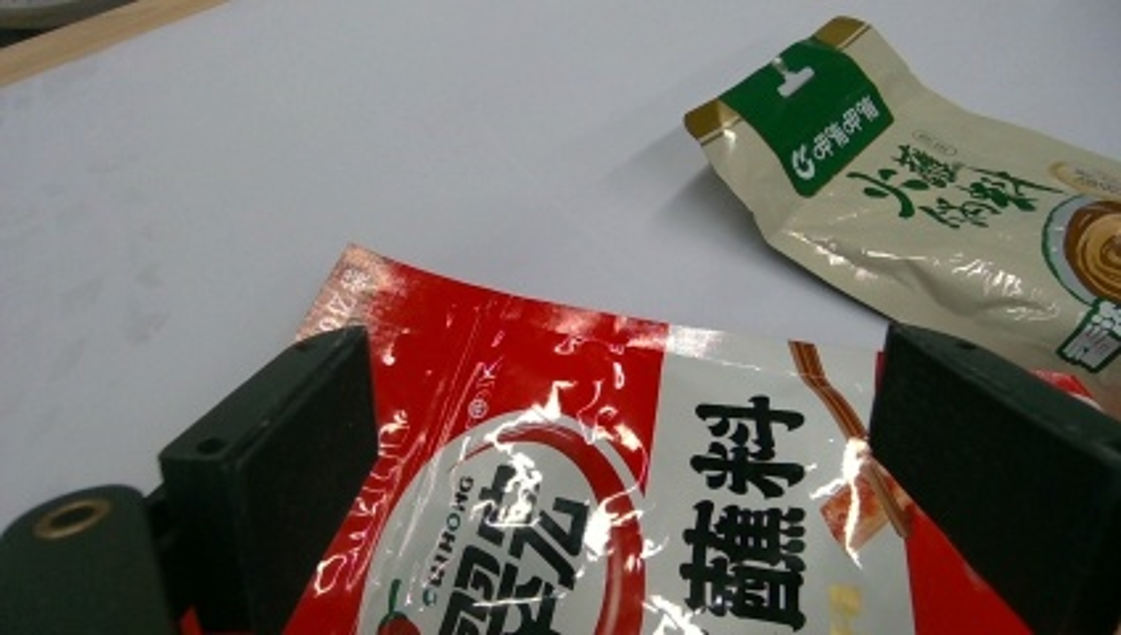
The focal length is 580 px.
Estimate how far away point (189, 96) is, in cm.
25.5
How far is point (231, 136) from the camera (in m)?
0.24
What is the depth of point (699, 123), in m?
0.19
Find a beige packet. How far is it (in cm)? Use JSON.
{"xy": [947, 212], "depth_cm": 19.2}
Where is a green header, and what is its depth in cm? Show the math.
Position in the image: (818, 125)
Edges: (773, 63), (851, 157)
Size in the image = sqrt((851 - 773)^2 + (157 - 63)^2) = 122 px
Actual size ≈ 4.6 cm
Distance = focal length * actual size / size in the image = 580 * 4.6 / 122 = 21.9 cm
